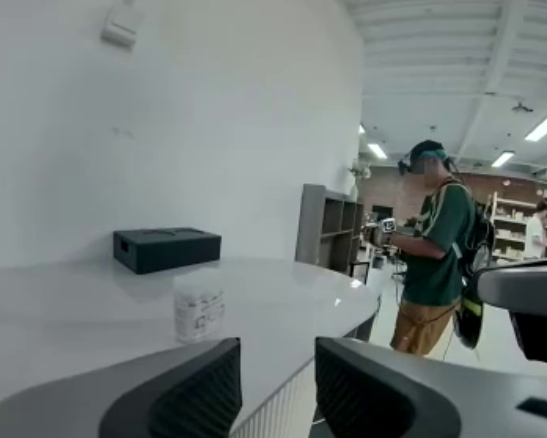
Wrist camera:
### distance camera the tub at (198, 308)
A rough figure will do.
26 centimetres

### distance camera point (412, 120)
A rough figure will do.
323 centimetres

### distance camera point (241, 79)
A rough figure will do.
80 centimetres

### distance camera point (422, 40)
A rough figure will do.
168 centimetres

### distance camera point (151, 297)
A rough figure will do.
38 centimetres

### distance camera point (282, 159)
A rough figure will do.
107 centimetres

